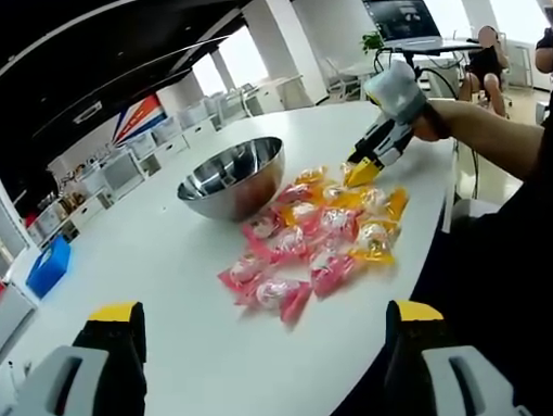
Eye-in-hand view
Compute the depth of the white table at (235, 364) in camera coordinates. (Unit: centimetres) 18.4 cm.
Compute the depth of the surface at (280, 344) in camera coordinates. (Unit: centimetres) 18.9 cm.
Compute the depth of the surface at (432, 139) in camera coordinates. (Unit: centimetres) 28.4 cm.
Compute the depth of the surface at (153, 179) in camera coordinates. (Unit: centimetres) 94.3 cm.
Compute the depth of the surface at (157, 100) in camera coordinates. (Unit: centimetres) 602.9 cm.
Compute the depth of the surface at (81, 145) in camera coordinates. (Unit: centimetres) 528.9 cm.
